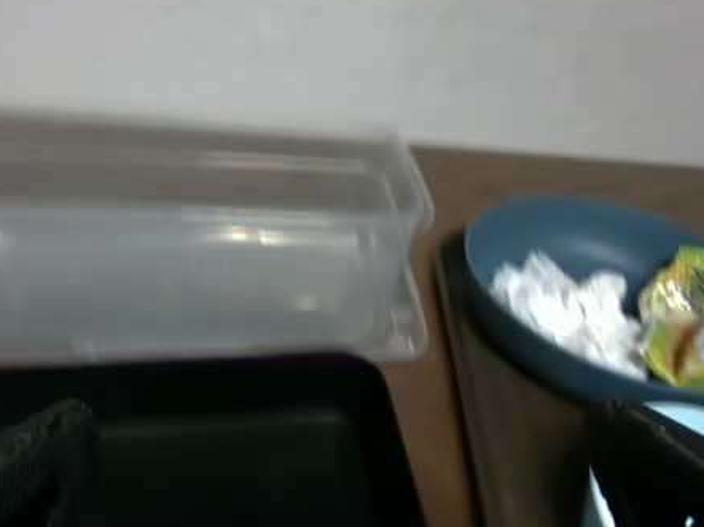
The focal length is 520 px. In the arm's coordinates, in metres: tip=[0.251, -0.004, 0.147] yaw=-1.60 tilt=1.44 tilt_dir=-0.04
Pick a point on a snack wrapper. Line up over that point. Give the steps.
Snack wrapper: at (690, 298)
Going straight down, the gripper lands: below the picture
Error right in the picture ≈ 0.239 m
Error up in the picture ≈ 0.196 m
Picture right, in the arm's axes = (cos(yaw), sin(yaw)) = (cos(-1.60), sin(-1.60)) = (-0.029, -1.000)
Picture up, in the arm's axes = (-sin(yaw), cos(yaw)) = (1.000, -0.029)
Move = error right × picture right + error up × picture up = 0.239 × (-0.029, -1.000) + 0.196 × (1.000, -0.029) = (0.189, -0.245) m
New position = tip + move = (0.251, -0.004) + (0.189, -0.245) = (0.440, -0.249) m
Length of the move = √(0.189² + (-0.245)²) = 0.309 m
Lined up before the move (within 0.02 m)? 0.309 ≥ 0.02, so no
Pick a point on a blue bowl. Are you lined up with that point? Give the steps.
Blue bowl: at (598, 234)
Going straight down, the gripper lands: below the picture
Error right in the picture ≈ 0.220 m
Error up in the picture ≈ 0.286 m
Picture right, in the arm's axes = (cos(yaw), sin(yaw)) = (cos(-1.60), sin(-1.60)) = (-0.029, -1.000)
Picture up, in the arm's axes = (-sin(yaw), cos(yaw)) = (1.000, -0.029)
Move = error right × picture right + error up × picture up = 0.220 × (-0.029, -1.000) + 0.286 × (1.000, -0.029) = (0.280, -0.228) m
New position = tip + move = (0.251, -0.004) + (0.280, -0.228) = (0.531, -0.232) m
Length of the move = √(0.280² + (-0.228)²) = 0.361 m
Lined up (within 0.02 m)? 0.361 ≥ 0.02, so no
